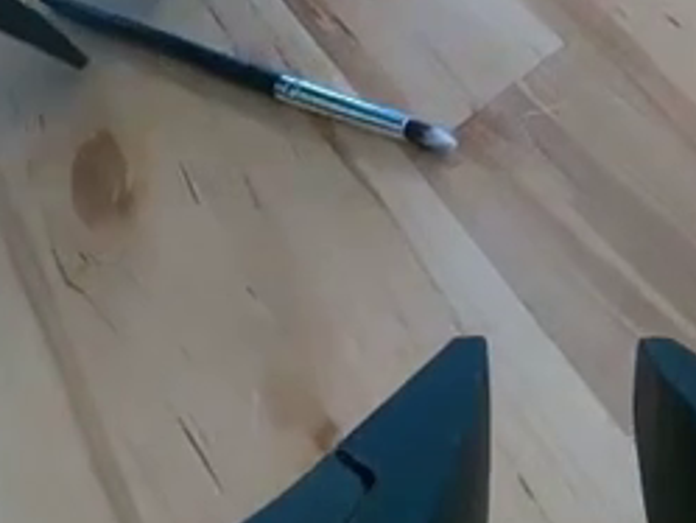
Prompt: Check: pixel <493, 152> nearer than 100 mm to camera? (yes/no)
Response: No

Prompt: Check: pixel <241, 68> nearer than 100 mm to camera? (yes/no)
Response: No

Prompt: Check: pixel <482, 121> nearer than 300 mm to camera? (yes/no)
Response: Yes

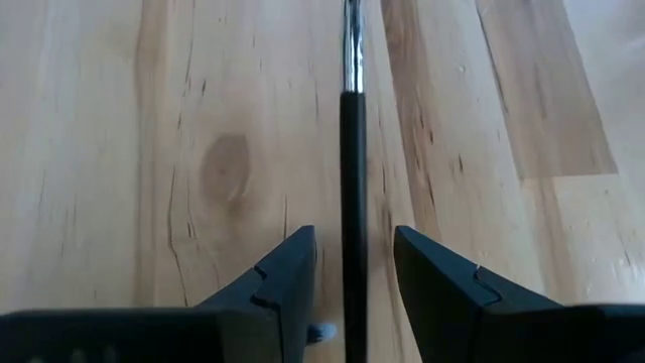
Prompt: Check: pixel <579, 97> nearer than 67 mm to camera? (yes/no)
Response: No

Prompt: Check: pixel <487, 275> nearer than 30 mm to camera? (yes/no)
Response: No

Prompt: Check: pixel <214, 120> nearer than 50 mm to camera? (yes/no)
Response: No

